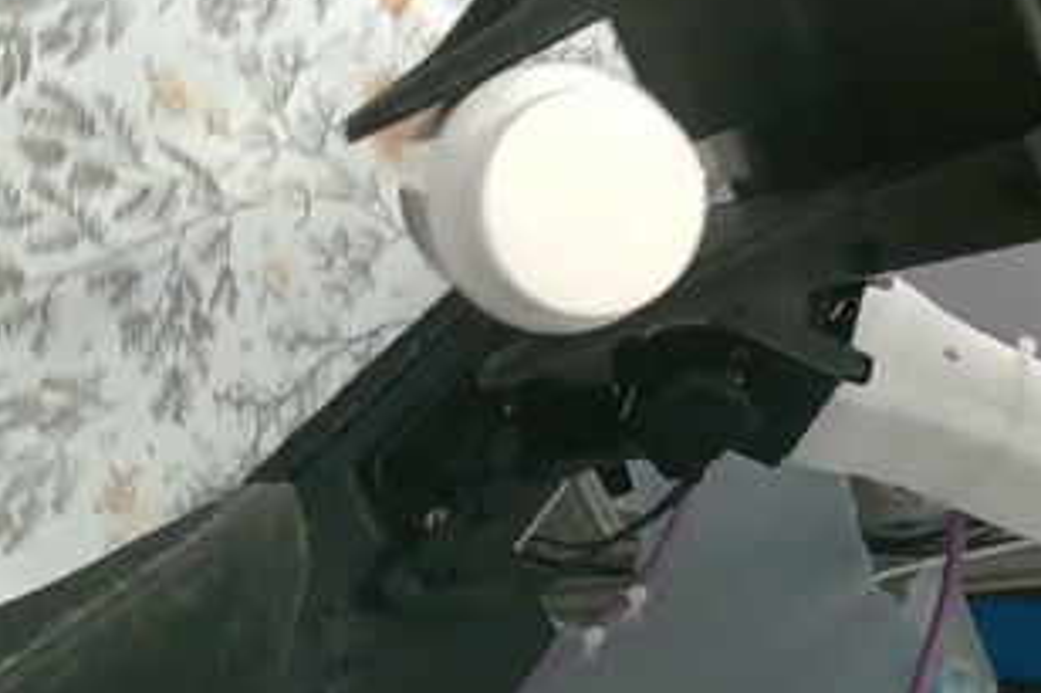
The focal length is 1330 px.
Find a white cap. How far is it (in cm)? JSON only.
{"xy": [566, 190], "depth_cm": 22.0}
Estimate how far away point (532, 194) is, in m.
0.218
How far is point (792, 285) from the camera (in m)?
0.270
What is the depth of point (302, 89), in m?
0.468
